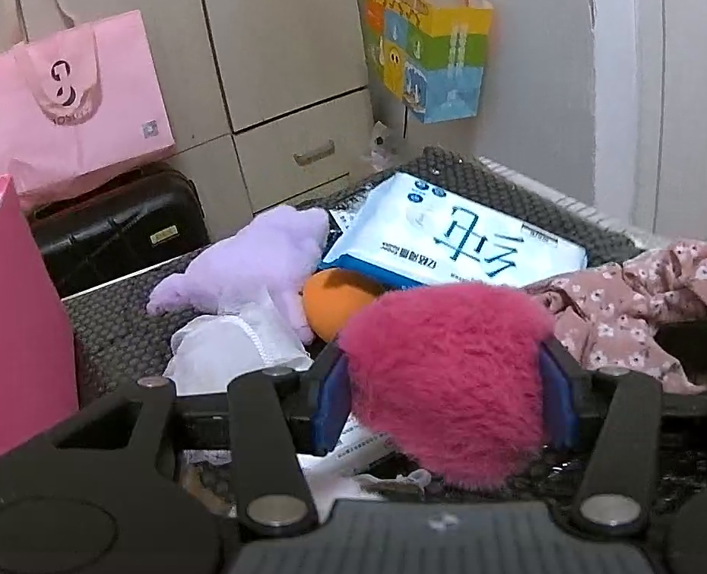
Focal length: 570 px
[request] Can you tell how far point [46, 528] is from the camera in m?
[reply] 0.057 m
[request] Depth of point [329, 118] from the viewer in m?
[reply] 1.234 m
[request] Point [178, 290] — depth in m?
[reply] 0.320 m
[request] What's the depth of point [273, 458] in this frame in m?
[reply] 0.080 m
